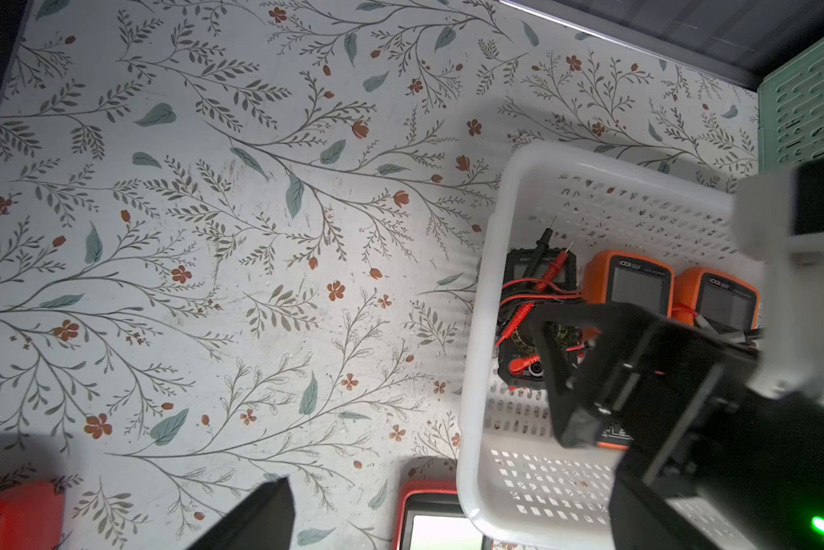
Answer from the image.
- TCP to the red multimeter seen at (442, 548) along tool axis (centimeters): 10.7
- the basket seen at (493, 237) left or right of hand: right
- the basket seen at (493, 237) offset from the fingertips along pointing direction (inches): 6.7
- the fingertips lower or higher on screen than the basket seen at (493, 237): lower
